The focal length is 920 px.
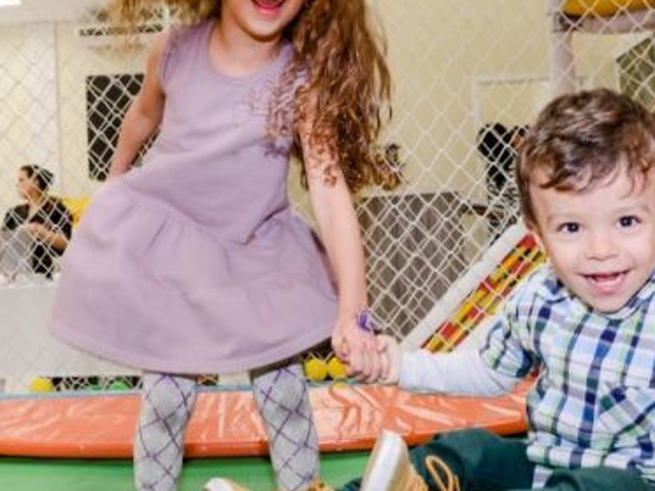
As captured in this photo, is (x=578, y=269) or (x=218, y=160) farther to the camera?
(x=218, y=160)

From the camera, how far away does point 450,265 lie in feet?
11.0

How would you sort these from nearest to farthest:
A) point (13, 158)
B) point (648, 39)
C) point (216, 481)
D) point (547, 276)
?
point (216, 481)
point (547, 276)
point (648, 39)
point (13, 158)

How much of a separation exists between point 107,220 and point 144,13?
351 mm

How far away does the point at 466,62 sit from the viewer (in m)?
4.68

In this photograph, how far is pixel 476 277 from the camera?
2281 mm

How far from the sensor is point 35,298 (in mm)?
3088

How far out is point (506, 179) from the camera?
3.25 m

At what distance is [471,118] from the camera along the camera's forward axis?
186 inches

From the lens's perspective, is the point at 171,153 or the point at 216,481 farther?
the point at 171,153

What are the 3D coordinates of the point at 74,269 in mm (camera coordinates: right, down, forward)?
(-277, 26, 1001)

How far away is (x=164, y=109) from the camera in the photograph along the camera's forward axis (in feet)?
3.75

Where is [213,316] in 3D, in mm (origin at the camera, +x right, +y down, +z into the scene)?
(-120, 74, 972)

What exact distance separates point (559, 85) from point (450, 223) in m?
1.14

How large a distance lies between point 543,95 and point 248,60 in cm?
387

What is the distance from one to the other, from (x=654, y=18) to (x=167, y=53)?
134 cm

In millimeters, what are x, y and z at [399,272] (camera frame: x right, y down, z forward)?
(238, 88, 3123)

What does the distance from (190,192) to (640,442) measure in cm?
53

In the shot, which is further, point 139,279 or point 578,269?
point 139,279

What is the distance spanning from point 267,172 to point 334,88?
0.12 m

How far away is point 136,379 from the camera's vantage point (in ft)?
9.48

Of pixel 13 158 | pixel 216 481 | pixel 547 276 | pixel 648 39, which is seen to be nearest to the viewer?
pixel 216 481

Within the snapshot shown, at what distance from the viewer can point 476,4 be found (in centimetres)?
454
